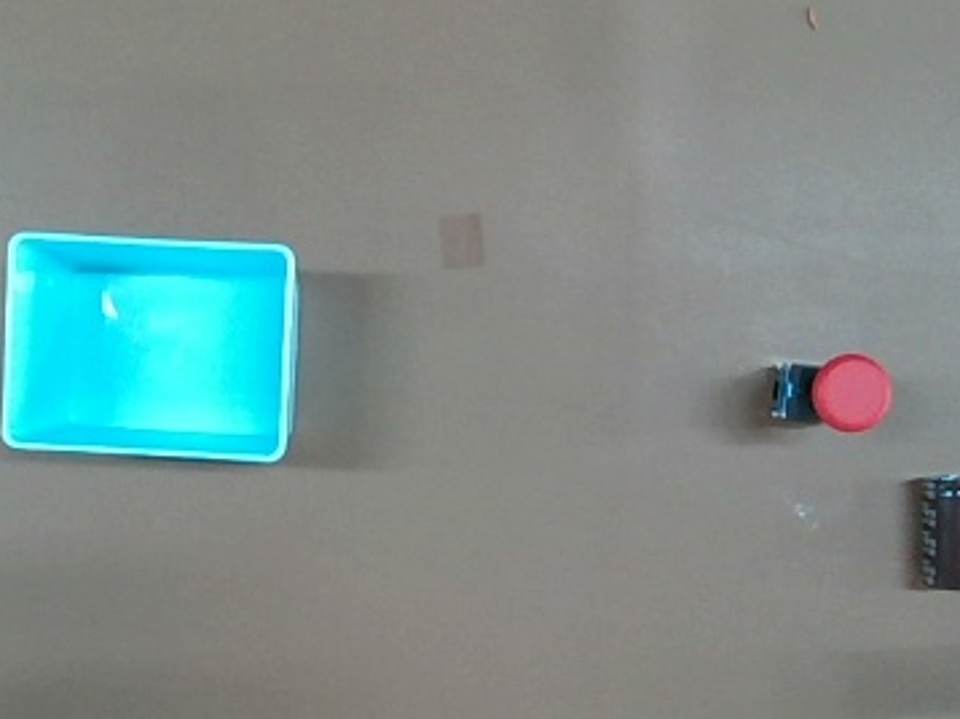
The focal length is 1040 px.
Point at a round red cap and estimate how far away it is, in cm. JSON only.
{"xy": [851, 390], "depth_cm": 50.7}
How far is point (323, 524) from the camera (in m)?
0.59
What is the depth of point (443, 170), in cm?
58.2
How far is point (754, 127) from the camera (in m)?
0.58
